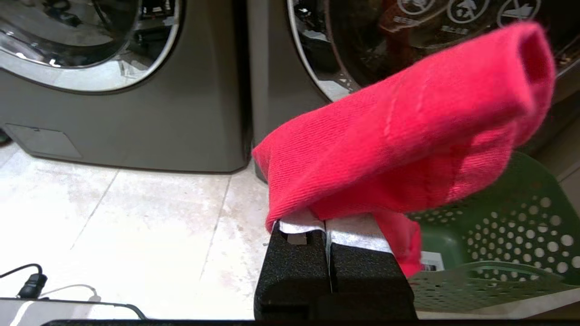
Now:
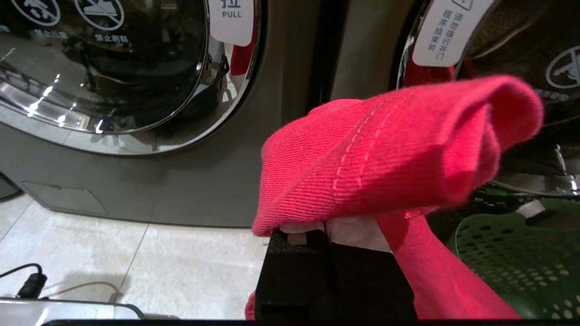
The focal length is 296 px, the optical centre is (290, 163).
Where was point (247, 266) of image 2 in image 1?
[202, 203]
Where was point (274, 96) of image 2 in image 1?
[200, 31]
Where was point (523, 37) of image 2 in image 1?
out of view
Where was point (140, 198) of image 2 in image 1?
[107, 140]
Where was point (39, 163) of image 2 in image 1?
[17, 102]
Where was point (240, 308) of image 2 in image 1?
[194, 236]
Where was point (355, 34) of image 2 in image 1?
out of view
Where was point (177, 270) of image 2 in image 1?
[141, 205]
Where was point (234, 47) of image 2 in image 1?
out of view
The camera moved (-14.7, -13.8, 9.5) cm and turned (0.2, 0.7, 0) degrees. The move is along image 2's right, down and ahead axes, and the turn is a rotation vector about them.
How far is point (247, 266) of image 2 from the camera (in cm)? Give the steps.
In image 1: (202, 203)
Lens distortion: small
Corrected for the turn = (202, 203) rotated by (-0.2, -0.7, 0) degrees = (198, 204)
Disparity in y = 204 - 266 = -62 px
Pixels from centre = 204 - 163 = 41 px
Depth = (focal length * move down - pixels from centre * move ahead) / disparity = (296 * (-13.8) - 41 * 9.5) / (-62) = (-4084.8 - 389.5) / (-62) = -4474.3 / (-62) = 72.2 cm
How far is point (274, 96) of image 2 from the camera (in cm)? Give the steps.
In image 1: (200, 31)
Lens distortion: small
Corrected for the turn = (200, 31) rotated by (-0.2, -0.7, 0) degrees = (196, 32)
Disparity in x = 196 - 274 = -78 px
Pixels from centre = 196 - 290 = -94 px
Depth = (focal length * move right - pixels from centre * move ahead) / disparity = (296 * (-14.7) - (-94) * 9.5) / (-78) = (-4351.2 - (-893)) / (-78) = -3458.2 / (-78) = 44.3 cm
